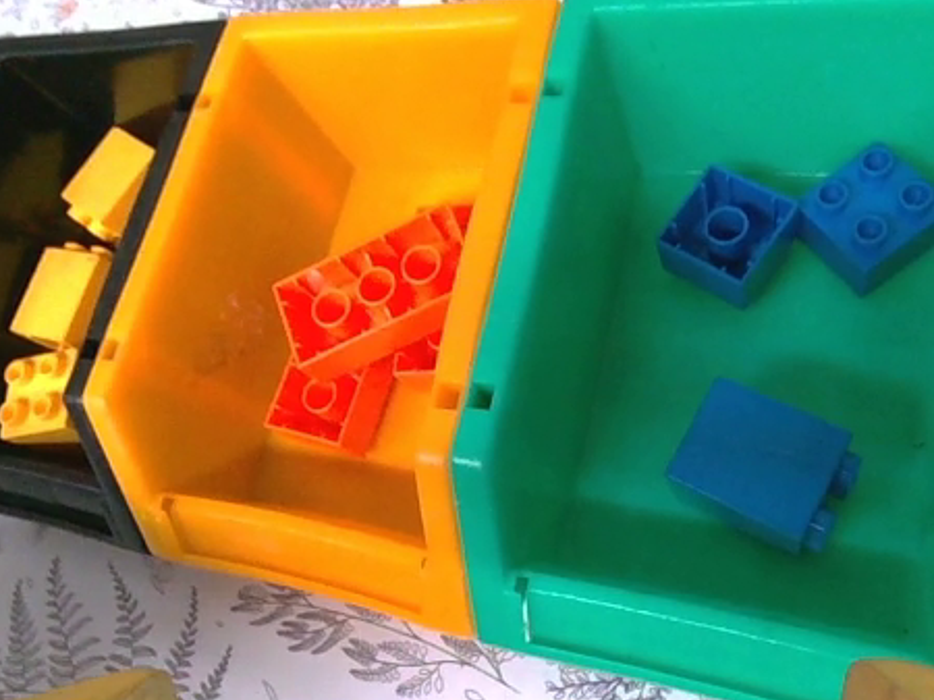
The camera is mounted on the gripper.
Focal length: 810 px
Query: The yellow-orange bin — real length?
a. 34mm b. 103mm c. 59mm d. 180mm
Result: d
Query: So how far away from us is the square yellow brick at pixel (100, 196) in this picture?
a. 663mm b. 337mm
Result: b
